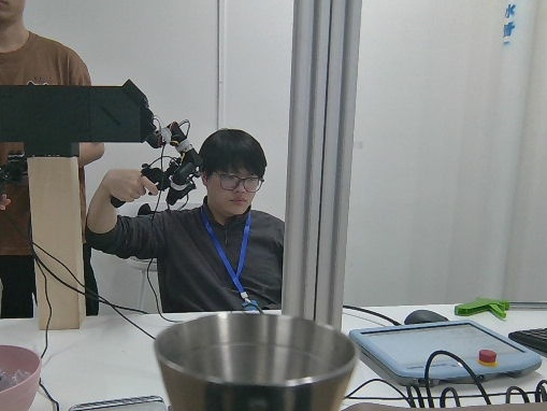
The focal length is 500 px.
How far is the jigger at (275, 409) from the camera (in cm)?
14.9
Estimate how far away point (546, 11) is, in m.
2.033
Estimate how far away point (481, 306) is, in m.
1.264
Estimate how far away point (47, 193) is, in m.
1.099
